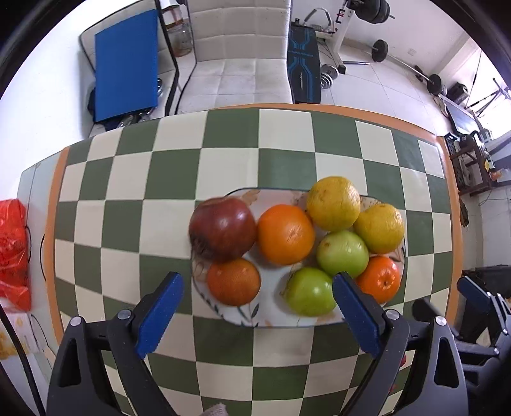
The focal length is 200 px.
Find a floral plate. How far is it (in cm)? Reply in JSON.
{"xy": [274, 307], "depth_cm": 21.5}
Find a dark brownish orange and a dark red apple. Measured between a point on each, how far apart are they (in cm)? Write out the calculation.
Dark brownish orange: at (232, 282), depth ≈ 17.3 cm
Dark red apple: at (221, 230), depth ≈ 16.2 cm
Gap across the image ≈ 4.9 cm
Depth gap = 17.3 - 16.2 = 1.1 cm
Total distance = √(gap across the image² + depth gap²) = √(4.9² + 1.1²) = 5.0 cm
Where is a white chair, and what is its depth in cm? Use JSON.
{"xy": [240, 64], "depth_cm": 64.4}
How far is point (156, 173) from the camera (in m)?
0.249
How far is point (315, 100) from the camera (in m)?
1.005
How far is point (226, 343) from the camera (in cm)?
21.7
